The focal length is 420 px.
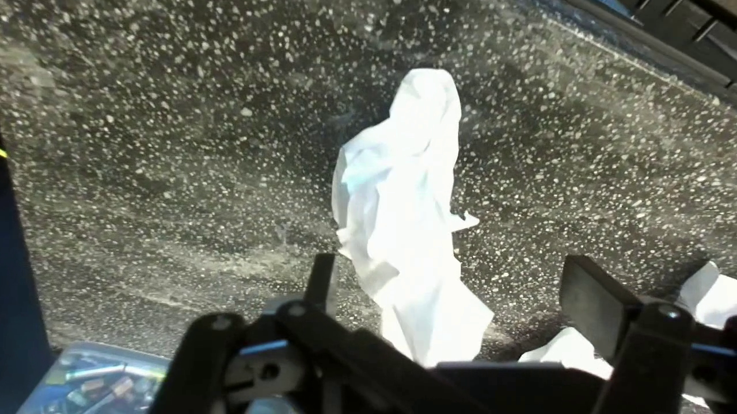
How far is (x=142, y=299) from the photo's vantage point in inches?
13.23

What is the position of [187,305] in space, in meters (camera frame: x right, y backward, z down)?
(-0.144, -0.335, 0.076)

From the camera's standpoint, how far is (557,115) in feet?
0.624

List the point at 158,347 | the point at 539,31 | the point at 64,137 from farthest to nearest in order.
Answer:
the point at 158,347 > the point at 64,137 > the point at 539,31

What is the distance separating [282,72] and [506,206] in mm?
135

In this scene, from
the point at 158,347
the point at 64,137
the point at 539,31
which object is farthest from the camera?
the point at 158,347

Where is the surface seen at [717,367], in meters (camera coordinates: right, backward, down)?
(0.090, -0.110, 0.041)

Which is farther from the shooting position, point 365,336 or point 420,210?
point 420,210

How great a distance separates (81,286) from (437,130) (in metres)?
0.309

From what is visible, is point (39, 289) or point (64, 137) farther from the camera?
point (39, 289)

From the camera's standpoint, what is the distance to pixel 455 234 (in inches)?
9.82

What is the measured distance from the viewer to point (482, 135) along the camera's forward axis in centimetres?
20.1

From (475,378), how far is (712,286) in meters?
0.231

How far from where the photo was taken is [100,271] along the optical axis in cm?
31.3

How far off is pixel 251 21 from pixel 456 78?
0.089m

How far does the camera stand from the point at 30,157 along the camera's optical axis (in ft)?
0.783

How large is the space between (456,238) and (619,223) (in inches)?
3.49

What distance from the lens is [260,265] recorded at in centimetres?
28.9

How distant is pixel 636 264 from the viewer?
0.253m

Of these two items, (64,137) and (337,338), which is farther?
(64,137)

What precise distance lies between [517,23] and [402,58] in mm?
47

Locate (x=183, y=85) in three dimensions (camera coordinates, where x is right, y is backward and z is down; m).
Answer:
(-0.087, -0.198, -0.058)

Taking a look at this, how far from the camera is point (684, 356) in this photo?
90 millimetres
